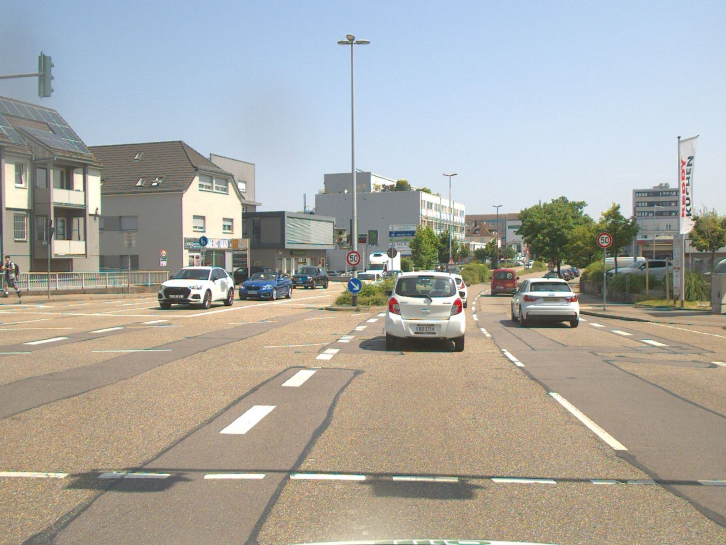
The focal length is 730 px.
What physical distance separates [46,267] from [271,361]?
1584 inches

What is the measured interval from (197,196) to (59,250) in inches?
719

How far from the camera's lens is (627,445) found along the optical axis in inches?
262

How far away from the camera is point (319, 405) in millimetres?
8571

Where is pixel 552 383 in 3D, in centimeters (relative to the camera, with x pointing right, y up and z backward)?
(269, -150, -1030)

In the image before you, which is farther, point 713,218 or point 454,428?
point 713,218

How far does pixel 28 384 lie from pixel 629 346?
1171cm

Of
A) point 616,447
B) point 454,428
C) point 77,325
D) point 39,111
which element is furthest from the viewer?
point 39,111

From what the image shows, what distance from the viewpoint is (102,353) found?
44.7 ft

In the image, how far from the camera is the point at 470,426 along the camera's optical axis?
7380 millimetres

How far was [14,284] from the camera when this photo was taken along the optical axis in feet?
115

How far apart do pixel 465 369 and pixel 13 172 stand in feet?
136

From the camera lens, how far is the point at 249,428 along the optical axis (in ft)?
23.9

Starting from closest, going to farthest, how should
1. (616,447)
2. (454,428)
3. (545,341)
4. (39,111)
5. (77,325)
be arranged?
(616,447), (454,428), (545,341), (77,325), (39,111)

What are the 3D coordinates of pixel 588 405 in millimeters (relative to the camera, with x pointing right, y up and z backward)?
(2671, -1504, -8587)

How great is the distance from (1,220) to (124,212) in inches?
875

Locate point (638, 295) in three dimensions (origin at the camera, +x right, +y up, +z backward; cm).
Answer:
(1323, -107, -3468)

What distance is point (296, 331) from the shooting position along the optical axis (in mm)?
18770

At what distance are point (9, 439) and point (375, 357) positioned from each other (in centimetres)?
743

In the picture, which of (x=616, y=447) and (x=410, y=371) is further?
(x=410, y=371)

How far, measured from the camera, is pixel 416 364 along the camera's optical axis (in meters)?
12.4

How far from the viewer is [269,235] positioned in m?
77.9

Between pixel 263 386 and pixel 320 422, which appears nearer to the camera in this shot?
pixel 320 422
